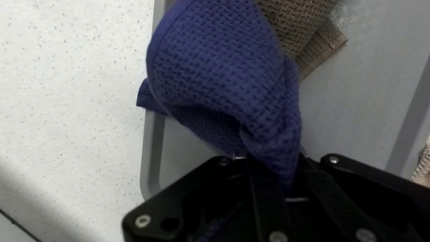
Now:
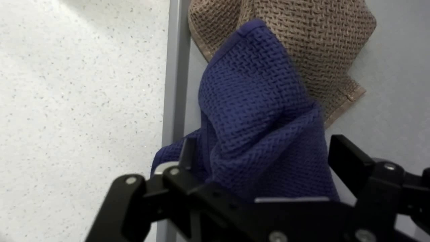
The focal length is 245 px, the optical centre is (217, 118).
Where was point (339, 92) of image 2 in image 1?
[321, 40]
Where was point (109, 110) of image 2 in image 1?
[100, 45]
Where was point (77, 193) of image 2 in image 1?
[70, 124]
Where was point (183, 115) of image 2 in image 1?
hidden
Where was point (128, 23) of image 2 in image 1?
out of view
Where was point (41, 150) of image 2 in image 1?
[36, 80]
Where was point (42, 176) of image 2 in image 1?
[37, 105]
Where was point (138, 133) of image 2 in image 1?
[127, 70]
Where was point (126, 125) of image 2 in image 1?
[116, 60]
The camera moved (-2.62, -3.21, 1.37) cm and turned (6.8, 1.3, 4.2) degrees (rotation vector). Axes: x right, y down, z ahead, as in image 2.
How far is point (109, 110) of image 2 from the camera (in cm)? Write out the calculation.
Match in image 1: (100, 45)
Lens distortion: small
With the camera's turn undone = (100, 45) rotated by (-6.8, -1.3, -4.2) degrees = (92, 84)
Shift in y = 84 - 110 = -26 px
Pixels from centre = 84 - 118 = -34 px
Depth = (focal length · move down - pixels from centre · move ahead) / shift = (245 · (-3.21) - (-34) · 1.37) / (-26) = (-786.45 - (-46.58)) / (-26) = -739.87 / (-26) = 28.5 cm
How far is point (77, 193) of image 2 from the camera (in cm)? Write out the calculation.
Match in image 1: (70, 124)
Lens distortion: small
With the camera's turn undone = (70, 124) rotated by (-6.8, -1.3, -4.2) degrees = (62, 165)
Shift in y = 165 - 193 = -28 px
Pixels from centre = 165 - 118 = 47 px
Depth = (focal length · move down - pixels from centre · move ahead) / shift = (245 · (-3.21) - 47 · 1.37) / (-28) = (-786.45 - 64.39) / (-28) = -850.84 / (-28) = 30.4 cm
